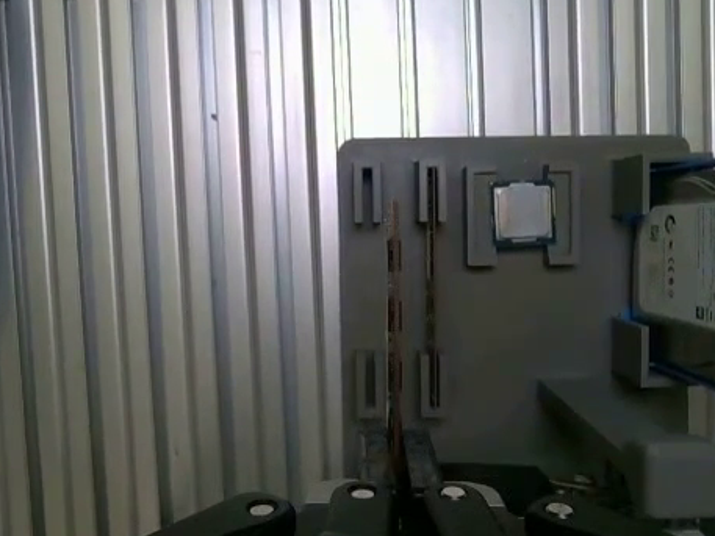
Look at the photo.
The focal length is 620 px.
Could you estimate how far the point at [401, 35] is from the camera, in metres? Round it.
0.36 metres
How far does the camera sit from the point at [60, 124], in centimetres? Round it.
36 centimetres
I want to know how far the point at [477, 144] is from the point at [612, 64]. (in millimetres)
94 millimetres
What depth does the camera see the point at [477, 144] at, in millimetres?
358 millimetres
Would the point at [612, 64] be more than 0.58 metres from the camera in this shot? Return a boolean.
False
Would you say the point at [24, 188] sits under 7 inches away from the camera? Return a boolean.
False
